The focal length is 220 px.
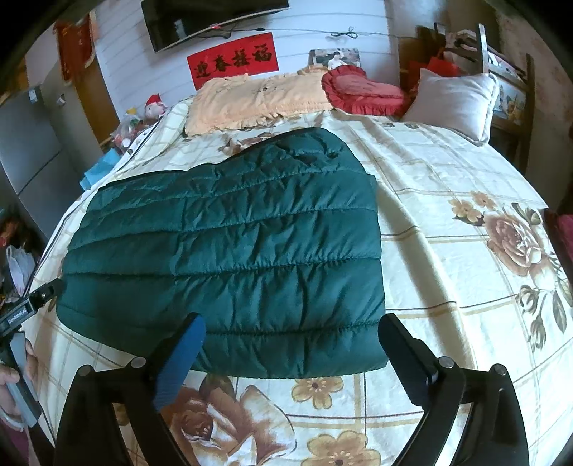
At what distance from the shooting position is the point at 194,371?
0.172m

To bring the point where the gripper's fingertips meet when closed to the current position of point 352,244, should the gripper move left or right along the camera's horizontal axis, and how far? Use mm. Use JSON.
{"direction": "right", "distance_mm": 45}

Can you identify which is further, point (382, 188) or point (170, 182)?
point (382, 188)

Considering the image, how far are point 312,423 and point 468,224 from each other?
304 mm

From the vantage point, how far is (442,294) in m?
0.173

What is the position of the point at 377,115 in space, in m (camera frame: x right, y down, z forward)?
(0.337, -0.528, 0.674)

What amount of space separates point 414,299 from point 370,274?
80mm

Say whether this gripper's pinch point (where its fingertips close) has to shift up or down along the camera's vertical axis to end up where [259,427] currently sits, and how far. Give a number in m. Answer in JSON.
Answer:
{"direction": "down", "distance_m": 0.104}

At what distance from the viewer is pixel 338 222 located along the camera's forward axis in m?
0.165

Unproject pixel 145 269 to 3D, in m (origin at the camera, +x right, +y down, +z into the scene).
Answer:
(-0.121, 0.012, 0.159)

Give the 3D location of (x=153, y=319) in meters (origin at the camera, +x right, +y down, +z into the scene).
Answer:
(-0.105, 0.050, 0.143)

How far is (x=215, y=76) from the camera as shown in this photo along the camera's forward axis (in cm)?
87.1

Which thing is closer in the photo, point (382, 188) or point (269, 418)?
point (269, 418)

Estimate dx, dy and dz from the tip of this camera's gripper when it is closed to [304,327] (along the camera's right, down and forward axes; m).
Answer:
(0.009, 0.010, 0.008)

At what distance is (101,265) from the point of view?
16.4 cm

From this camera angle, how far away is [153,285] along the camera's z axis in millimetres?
154

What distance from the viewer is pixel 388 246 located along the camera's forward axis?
232mm

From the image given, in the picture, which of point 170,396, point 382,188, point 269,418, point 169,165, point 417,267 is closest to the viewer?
point 170,396

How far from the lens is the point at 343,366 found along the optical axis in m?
0.135

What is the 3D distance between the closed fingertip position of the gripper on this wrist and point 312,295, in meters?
0.022

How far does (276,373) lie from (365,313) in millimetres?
75

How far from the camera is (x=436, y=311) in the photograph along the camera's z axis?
0.556 feet

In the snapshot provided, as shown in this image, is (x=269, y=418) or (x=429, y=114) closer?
(x=269, y=418)

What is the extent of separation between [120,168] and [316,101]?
86.8 centimetres

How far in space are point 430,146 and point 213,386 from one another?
574 millimetres

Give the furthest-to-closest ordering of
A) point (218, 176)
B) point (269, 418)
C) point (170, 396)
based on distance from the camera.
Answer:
point (218, 176) > point (269, 418) > point (170, 396)

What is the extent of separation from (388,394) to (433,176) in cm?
34.3
